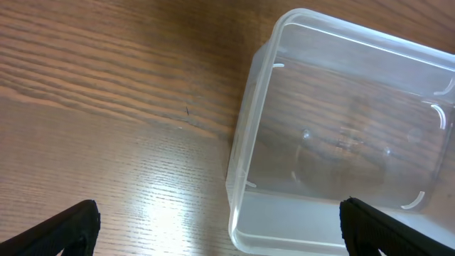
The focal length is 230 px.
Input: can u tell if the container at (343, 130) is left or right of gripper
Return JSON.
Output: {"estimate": "right"}
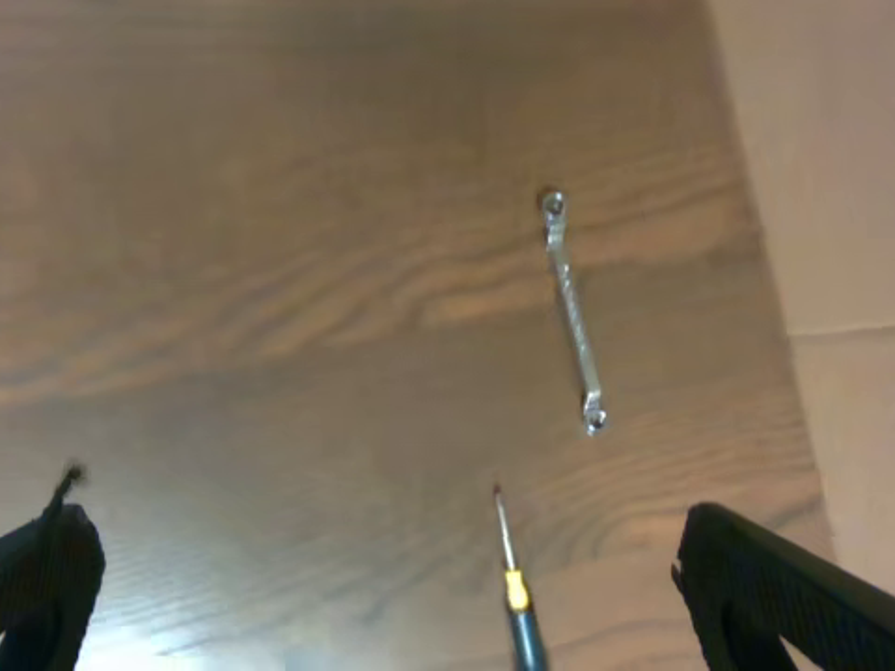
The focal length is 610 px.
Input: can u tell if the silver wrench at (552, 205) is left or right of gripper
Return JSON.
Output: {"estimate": "right"}
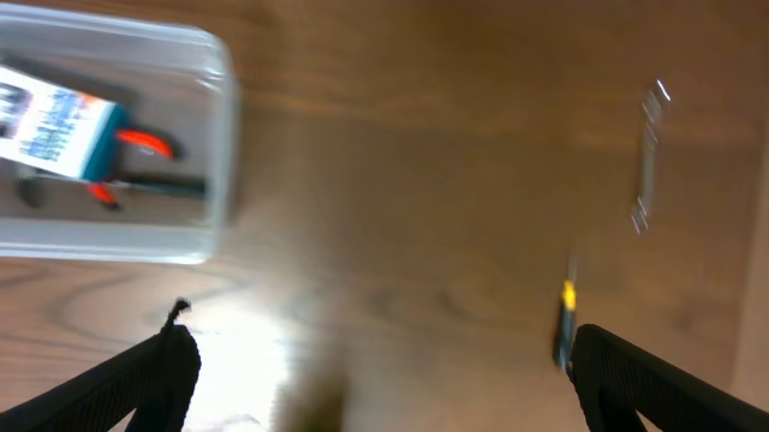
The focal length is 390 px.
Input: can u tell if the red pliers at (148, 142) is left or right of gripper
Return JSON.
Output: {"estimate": "left"}
